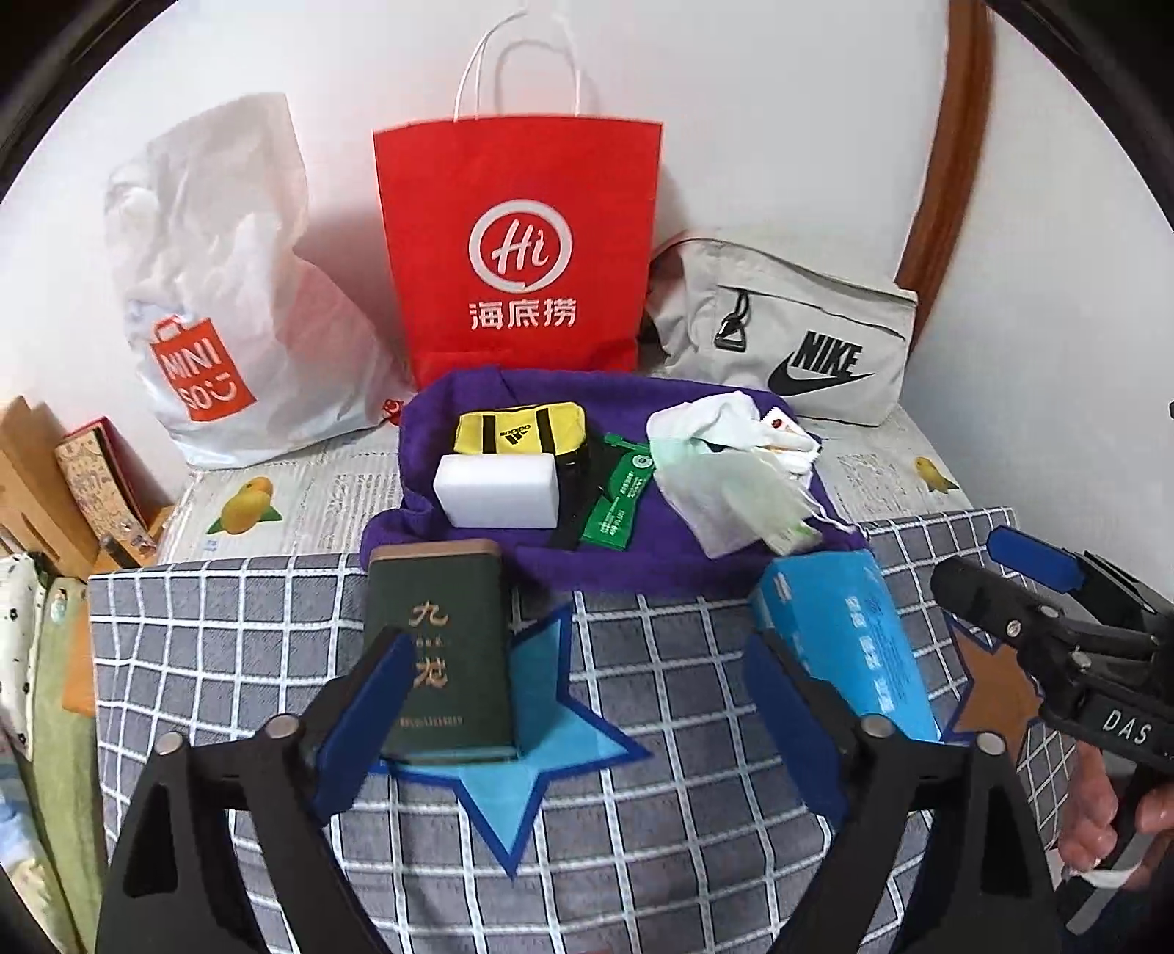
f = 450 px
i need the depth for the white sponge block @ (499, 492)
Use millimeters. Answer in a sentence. The distance from the camera to the white sponge block @ (499, 492) is 298 millimeters.
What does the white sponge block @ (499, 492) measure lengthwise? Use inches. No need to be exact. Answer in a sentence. The true length of the white sponge block @ (499, 492), not its pixel size, is 3 inches.
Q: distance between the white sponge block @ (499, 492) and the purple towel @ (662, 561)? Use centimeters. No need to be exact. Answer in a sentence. The estimated distance from the purple towel @ (662, 561) to the white sponge block @ (499, 492) is 12 centimeters.
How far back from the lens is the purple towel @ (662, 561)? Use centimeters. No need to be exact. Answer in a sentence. The camera is separated from the purple towel @ (662, 561) by 28 centimeters.
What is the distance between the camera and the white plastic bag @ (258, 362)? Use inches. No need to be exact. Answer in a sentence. Relative to the camera, the white plastic bag @ (258, 362) sits at a depth of 10 inches.
